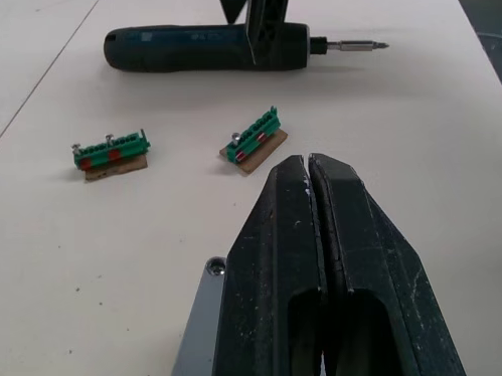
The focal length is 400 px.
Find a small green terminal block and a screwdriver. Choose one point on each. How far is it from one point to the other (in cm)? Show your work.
Small green terminal block: at (243, 143), depth ~ 26.4 cm
Screwdriver: at (159, 47), depth ~ 33.3 cm
Offset across the image ~ 11.0 cm
Depth offset = 33.3 - 26.4 = 6.9 cm
Total distance = sqrt(offset across the image**2 + depth offset**2) = sqrt(11.0**2 + 6.9**2) = 13.0 cm
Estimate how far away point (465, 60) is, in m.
0.348
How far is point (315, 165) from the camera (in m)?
0.085
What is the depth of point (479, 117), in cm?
29.6
